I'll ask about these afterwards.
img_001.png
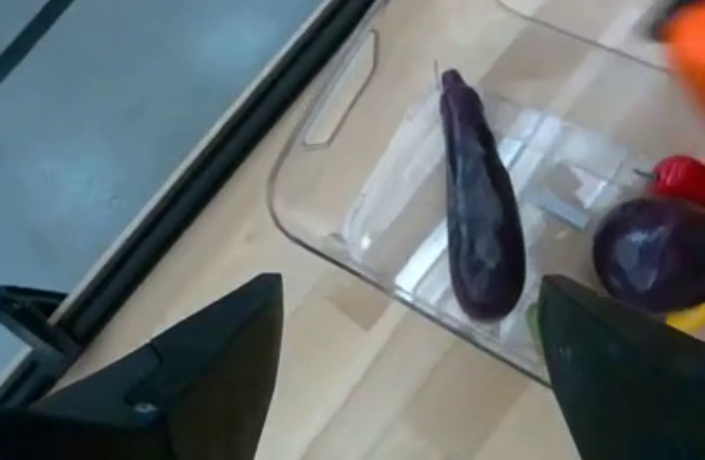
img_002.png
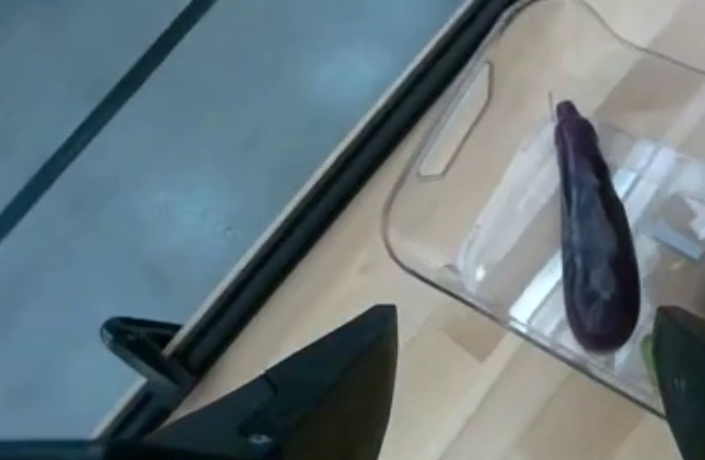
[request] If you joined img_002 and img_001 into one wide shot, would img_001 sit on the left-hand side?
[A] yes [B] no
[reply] B
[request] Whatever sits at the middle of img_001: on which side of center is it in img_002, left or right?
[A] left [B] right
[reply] B
